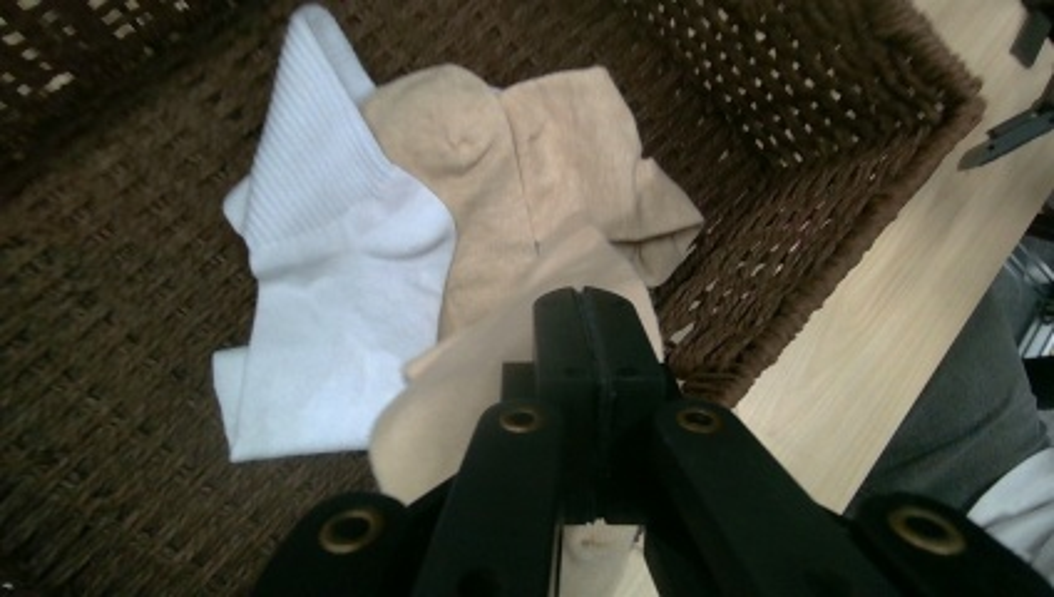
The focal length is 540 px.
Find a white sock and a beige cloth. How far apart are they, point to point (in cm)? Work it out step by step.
White sock: at (346, 230), depth ≈ 23.3 cm
Beige cloth: at (520, 152), depth ≈ 25.1 cm
Gap across the image ≈ 8.4 cm
Depth gap = 25.1 − 23.3 = 1.8 cm
Straight-line distance = √(gap across the image² + depth gap²) = √(8.4² + 1.8²) = 8.6 cm
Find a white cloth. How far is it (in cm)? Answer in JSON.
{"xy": [1012, 511], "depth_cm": 40.2}
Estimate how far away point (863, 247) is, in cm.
19.2
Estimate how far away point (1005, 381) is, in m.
0.423
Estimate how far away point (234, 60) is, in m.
0.243
